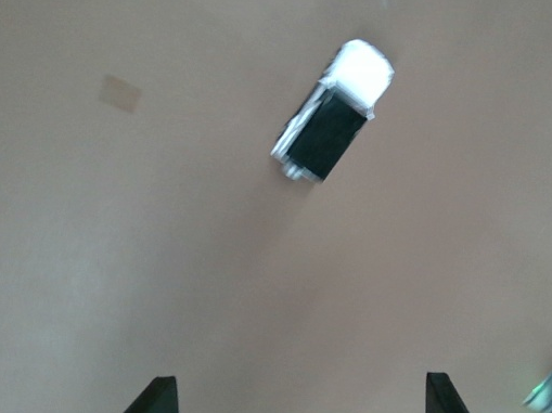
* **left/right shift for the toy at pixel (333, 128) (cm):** right by 1.2
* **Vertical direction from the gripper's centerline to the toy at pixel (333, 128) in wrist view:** up
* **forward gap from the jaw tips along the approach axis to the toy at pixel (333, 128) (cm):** 21.9
